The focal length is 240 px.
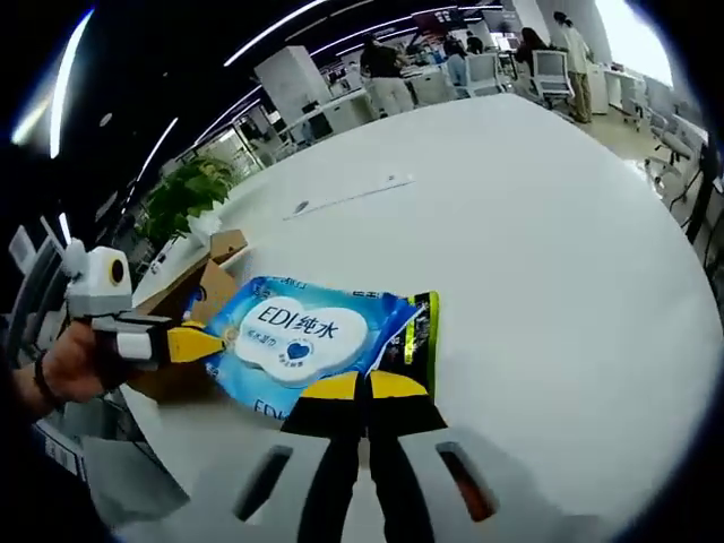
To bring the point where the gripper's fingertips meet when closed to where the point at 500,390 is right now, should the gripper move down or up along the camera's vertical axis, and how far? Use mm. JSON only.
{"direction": "down", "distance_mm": 40}

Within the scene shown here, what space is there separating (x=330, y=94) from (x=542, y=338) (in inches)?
226.47

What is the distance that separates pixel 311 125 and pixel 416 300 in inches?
174.05

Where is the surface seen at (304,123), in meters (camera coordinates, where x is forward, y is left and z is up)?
(3.651, 1.043, 2.587)

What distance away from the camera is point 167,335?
0.135 meters

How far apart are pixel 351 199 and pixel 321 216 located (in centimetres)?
6.3

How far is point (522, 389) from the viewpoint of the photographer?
0.445 ft

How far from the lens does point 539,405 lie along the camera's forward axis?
0.120 metres

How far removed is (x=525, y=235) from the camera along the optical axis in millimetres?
223

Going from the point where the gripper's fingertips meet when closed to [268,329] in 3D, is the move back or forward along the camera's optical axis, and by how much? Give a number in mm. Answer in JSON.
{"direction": "forward", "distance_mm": 36}

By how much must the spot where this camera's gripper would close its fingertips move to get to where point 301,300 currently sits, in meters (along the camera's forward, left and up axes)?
(0.053, 0.059, 0.030)

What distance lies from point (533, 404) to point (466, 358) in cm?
7.3

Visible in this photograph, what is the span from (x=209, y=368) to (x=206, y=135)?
6.758 meters

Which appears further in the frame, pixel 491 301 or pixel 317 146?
pixel 317 146

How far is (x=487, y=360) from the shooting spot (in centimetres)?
16.6

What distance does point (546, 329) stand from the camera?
0.154 metres

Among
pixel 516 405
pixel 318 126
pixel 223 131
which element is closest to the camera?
pixel 516 405

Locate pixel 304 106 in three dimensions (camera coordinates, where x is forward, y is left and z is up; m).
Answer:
(4.200, 1.251, 3.469)

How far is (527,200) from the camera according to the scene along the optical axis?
0.253 m

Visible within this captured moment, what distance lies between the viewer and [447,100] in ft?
6.766

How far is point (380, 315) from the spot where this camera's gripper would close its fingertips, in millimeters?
31

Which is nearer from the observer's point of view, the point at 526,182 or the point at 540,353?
the point at 540,353

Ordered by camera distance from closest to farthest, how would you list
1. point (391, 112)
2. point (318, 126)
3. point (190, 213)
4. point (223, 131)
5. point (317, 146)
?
1. point (190, 213)
2. point (317, 146)
3. point (391, 112)
4. point (318, 126)
5. point (223, 131)

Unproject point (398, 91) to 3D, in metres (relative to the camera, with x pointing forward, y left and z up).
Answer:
(1.982, -0.377, 1.850)

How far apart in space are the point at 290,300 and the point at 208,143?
263.20 inches

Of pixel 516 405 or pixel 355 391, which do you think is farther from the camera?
pixel 516 405

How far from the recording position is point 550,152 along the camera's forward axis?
294 mm
